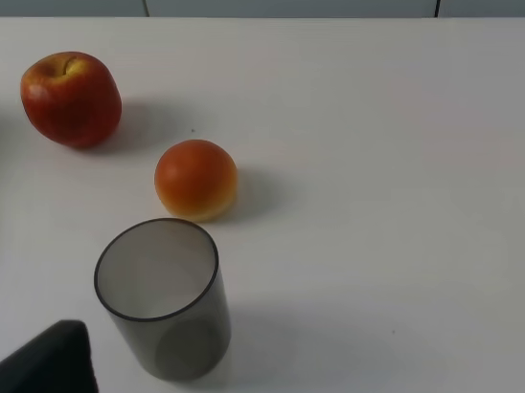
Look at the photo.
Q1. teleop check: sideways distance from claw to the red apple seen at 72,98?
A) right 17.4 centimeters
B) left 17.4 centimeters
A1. B

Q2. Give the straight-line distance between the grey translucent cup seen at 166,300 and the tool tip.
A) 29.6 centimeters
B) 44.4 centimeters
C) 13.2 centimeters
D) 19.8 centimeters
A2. A

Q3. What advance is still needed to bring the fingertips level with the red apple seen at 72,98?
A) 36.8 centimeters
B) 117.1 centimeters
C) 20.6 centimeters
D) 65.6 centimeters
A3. A

